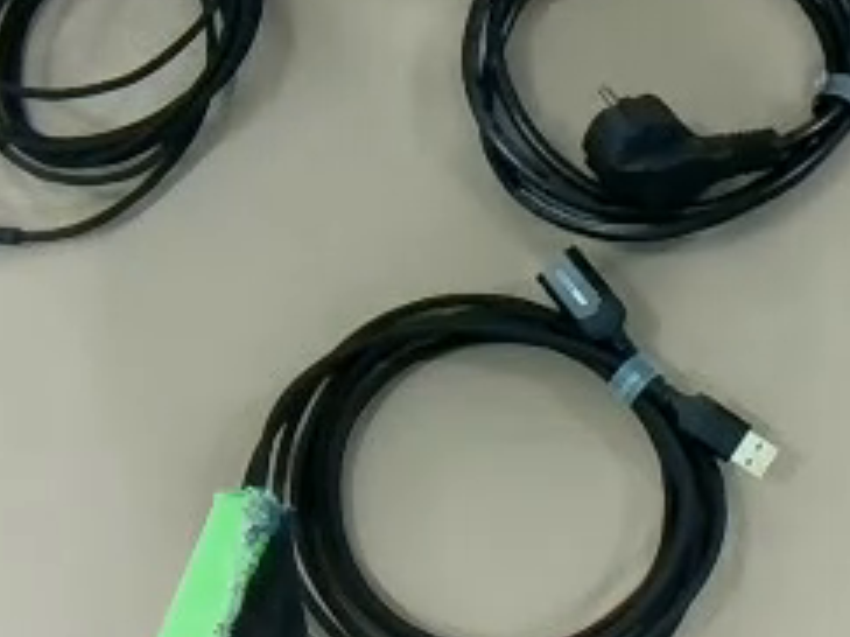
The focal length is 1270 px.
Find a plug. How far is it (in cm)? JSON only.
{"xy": [648, 155], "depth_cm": 44.5}
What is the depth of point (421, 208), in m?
0.474
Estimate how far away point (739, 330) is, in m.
0.445
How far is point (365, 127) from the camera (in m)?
0.491
